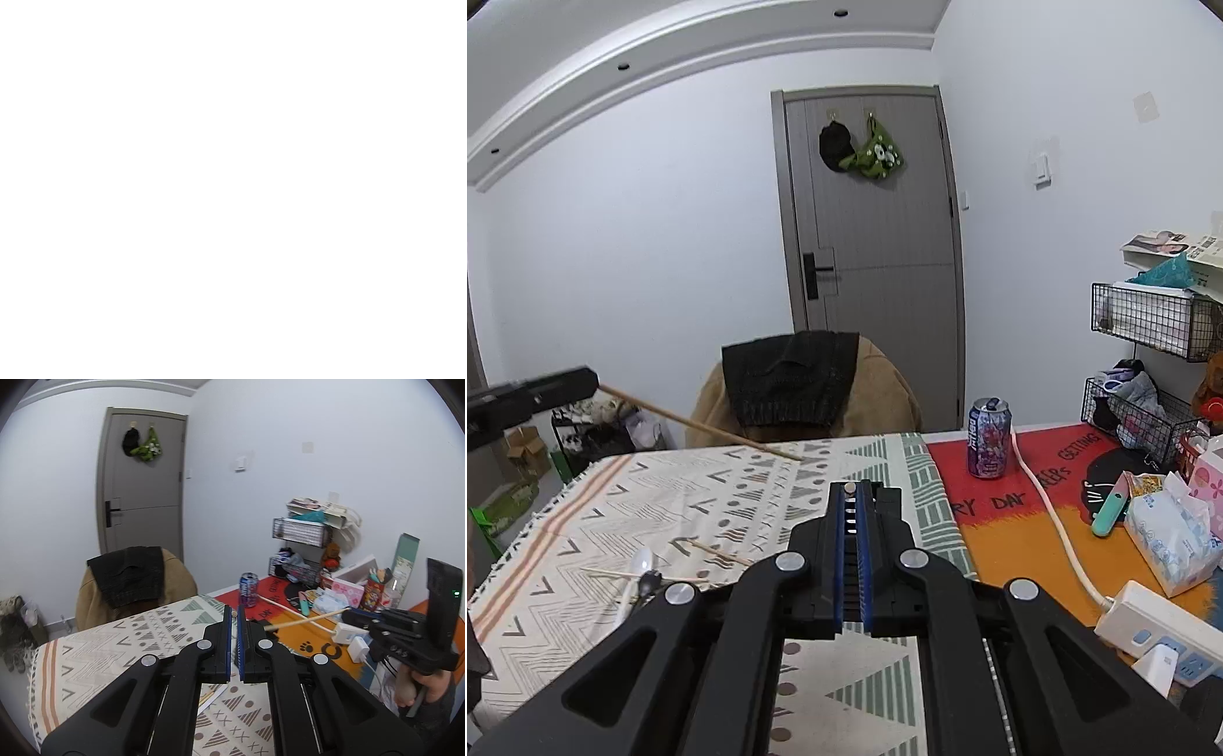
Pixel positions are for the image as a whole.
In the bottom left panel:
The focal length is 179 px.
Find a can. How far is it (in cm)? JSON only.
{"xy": [248, 592], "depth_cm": 59.2}
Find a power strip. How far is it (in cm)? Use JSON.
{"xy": [347, 634], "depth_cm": 38.5}
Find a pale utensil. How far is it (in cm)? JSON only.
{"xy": [215, 695], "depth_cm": 28.7}
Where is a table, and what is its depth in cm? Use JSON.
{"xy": [116, 649], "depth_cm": 35.8}
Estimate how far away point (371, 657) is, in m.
0.35
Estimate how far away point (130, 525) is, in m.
1.45
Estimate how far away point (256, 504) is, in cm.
105.9
